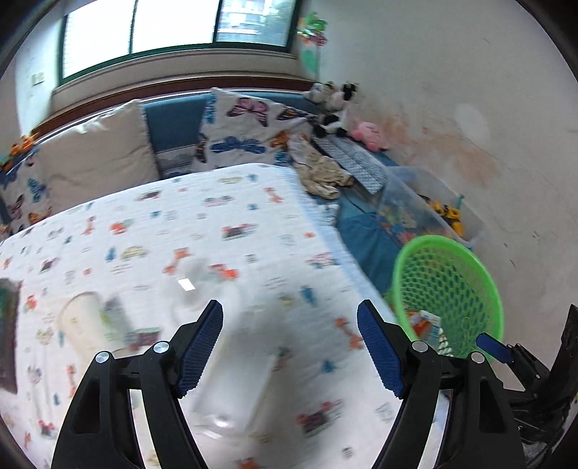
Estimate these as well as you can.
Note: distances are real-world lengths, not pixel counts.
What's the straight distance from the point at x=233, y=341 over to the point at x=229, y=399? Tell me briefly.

About 6.9 centimetres, straight-line.

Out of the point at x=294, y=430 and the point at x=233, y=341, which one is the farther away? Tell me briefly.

The point at x=233, y=341.

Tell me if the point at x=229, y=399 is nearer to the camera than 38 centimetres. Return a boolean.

true

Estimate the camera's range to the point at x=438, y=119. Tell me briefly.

Maybe 71.9 centimetres.

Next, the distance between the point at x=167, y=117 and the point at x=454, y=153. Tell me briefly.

Straight line: 134.0 centimetres.

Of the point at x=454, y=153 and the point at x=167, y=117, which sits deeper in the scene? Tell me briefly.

The point at x=167, y=117 sits farther back.

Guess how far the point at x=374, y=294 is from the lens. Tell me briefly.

30.7 centimetres or so.

